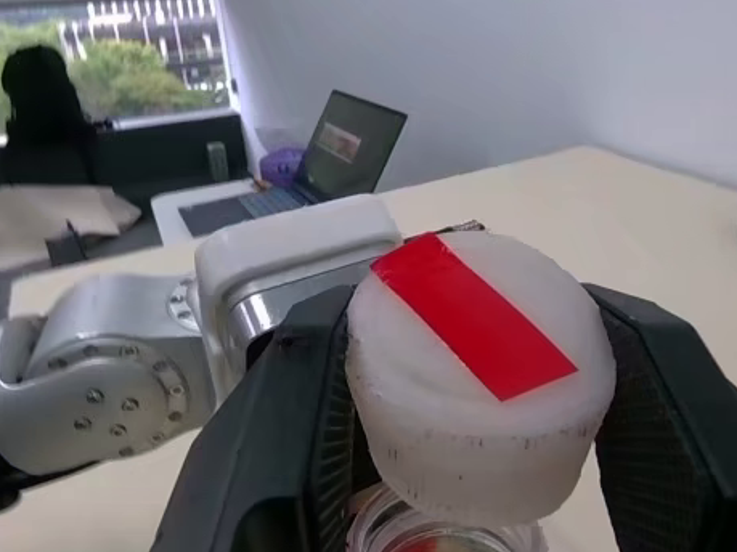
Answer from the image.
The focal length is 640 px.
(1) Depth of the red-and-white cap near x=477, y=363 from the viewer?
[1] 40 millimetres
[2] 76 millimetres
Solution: [2] 76 millimetres
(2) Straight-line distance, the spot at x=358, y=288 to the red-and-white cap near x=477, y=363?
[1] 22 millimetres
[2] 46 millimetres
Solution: [1] 22 millimetres
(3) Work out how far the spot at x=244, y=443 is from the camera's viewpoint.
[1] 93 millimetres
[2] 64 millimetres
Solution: [2] 64 millimetres
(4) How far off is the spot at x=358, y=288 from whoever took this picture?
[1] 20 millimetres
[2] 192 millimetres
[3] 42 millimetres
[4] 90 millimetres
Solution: [4] 90 millimetres
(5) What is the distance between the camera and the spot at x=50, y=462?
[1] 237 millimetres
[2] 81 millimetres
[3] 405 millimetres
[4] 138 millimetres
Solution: [1] 237 millimetres
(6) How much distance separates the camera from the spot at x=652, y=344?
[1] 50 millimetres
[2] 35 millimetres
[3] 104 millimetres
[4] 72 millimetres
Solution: [4] 72 millimetres
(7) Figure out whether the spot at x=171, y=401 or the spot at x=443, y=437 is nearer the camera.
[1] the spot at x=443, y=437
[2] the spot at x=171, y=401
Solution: [1] the spot at x=443, y=437
